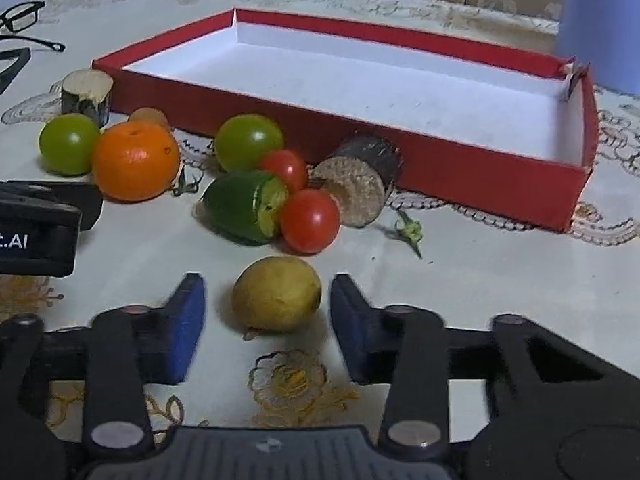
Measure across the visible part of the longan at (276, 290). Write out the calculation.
Real size ≈ 2.7 cm
Edge pixels: (276, 256), (276, 334)
Size in pixels = 334 - 256 = 78 px
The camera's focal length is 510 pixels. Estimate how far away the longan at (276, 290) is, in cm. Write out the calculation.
Depth = focal length · real size / size in pixels = 510 · 2.7 / 78 = 17.7 cm
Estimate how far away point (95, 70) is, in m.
0.334
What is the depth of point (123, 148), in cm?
23.9
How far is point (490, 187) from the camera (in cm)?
22.2
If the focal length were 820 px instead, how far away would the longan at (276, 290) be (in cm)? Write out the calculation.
Depth = focal length · real size / size in pixels = 820 · 2.7 / 78 = 28.4 cm
